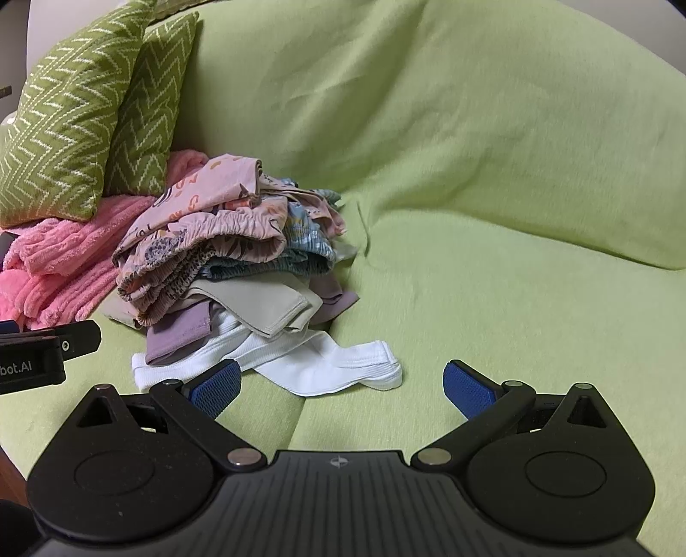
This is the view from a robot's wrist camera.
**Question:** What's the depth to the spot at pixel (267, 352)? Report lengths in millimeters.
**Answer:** 257 millimeters

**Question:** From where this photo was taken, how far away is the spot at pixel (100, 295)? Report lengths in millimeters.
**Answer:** 322 millimeters

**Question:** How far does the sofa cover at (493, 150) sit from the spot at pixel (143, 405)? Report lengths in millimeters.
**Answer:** 484 millimeters

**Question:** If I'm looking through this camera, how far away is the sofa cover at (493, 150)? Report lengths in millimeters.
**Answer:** 394 millimeters

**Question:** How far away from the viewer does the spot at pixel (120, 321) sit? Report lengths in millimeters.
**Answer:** 283 millimeters

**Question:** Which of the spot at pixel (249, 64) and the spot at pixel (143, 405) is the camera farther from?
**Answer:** The spot at pixel (249, 64)

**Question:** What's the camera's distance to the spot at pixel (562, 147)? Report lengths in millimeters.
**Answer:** 347 millimeters

